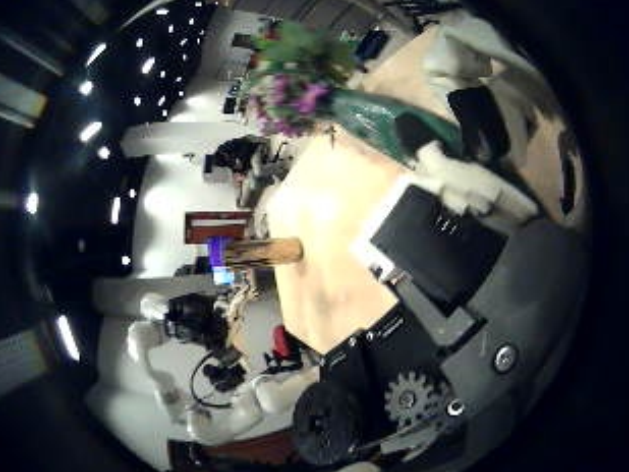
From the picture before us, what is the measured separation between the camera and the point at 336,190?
17.33 inches

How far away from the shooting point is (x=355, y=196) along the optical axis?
382 mm

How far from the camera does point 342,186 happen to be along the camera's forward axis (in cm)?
41.9

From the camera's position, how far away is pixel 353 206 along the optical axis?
391 mm

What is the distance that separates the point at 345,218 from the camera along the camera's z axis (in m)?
0.420

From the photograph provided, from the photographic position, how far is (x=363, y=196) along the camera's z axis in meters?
0.360

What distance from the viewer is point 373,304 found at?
33.9cm
